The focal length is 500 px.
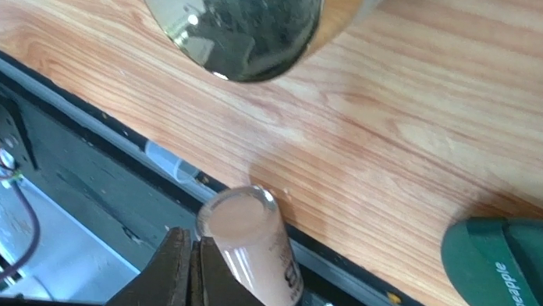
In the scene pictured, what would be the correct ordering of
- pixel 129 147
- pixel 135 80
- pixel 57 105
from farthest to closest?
pixel 57 105
pixel 129 147
pixel 135 80

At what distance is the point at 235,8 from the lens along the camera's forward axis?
10.6cm

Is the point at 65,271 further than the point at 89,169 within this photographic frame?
Yes

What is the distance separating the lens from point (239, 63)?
115 mm

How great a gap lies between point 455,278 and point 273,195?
0.259 feet

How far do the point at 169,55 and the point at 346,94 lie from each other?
8.5 centimetres

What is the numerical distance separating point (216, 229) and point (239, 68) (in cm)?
11.0

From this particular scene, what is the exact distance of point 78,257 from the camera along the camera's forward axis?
0.493 metres

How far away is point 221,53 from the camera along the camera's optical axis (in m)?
0.116

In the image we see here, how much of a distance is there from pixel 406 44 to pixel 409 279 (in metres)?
0.094

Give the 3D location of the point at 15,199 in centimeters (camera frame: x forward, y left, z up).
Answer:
(51.4, 28.0, -5.0)

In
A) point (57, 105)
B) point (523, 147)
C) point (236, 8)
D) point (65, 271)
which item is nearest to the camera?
point (236, 8)

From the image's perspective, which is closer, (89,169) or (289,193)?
(289,193)

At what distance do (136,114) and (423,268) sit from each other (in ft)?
0.514

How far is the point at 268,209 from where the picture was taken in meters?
0.213

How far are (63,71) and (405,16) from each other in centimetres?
21.5

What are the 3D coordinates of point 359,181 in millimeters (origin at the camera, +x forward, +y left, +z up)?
(184, -30, -10)

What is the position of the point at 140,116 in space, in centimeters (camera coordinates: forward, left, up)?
(25.8, 6.9, 1.9)

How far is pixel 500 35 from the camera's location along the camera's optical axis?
0.418 ft

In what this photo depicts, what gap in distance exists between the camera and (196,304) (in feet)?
0.288

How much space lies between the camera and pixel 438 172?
16.0 cm

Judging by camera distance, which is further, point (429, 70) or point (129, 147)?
point (129, 147)

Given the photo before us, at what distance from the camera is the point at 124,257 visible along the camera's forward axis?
0.397m
